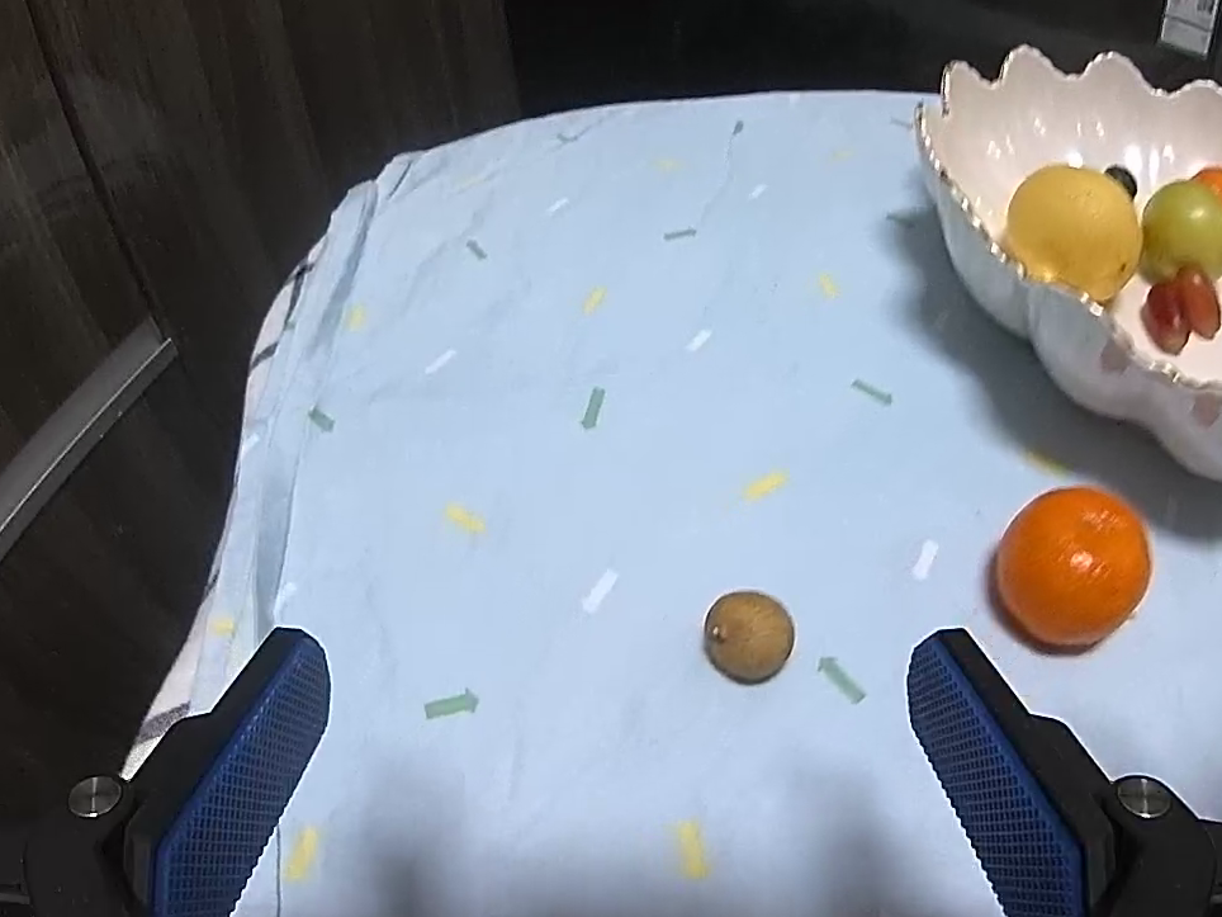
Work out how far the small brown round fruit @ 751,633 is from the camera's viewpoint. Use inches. Looks like 7.3 in.
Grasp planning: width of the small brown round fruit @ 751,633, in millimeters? Something like 23 mm.
